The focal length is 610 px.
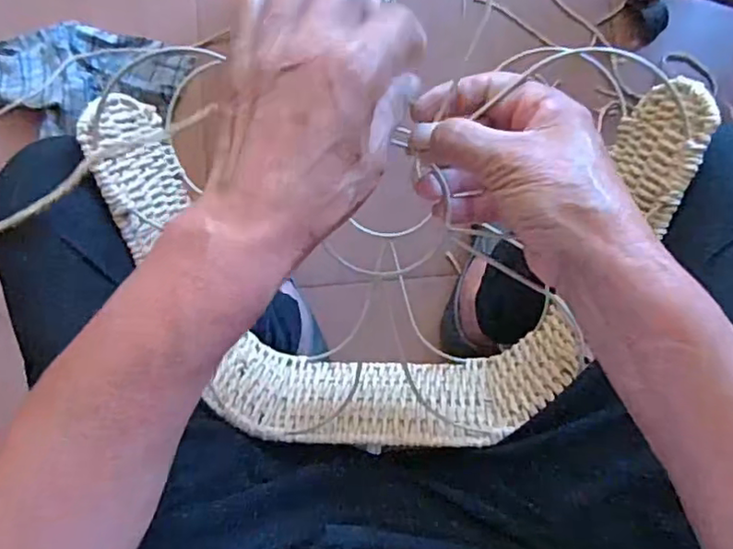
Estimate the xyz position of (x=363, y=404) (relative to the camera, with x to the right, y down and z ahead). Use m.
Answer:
(-0.002, 0.100, 0.466)

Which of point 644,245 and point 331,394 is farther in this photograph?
point 331,394

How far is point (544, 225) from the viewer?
12.12 inches

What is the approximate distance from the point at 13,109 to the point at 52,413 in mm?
737

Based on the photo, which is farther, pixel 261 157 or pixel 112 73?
pixel 112 73

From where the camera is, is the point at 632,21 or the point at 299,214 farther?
the point at 632,21

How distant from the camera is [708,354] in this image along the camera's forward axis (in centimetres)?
28.6

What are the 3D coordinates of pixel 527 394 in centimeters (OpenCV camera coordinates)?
(11.6, 8.7, 44.3)

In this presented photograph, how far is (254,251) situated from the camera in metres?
0.274

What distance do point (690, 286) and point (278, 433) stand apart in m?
0.278

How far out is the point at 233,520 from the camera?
1.310 ft

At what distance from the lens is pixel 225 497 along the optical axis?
405 mm

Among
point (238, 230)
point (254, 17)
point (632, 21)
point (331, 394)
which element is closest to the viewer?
point (238, 230)

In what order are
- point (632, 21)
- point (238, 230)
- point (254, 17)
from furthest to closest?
1. point (632, 21)
2. point (254, 17)
3. point (238, 230)

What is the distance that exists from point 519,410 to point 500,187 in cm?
18.8

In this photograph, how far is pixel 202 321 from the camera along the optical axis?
0.876 feet

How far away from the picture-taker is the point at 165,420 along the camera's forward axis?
292mm

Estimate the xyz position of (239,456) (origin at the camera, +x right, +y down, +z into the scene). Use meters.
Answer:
(-0.088, 0.125, 0.418)

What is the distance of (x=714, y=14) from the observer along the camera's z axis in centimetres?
84.0

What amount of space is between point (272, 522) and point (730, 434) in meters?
0.272

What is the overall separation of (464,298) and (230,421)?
40.2 centimetres

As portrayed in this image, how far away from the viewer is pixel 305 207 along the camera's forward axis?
280 millimetres

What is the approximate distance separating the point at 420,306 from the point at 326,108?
0.584 meters
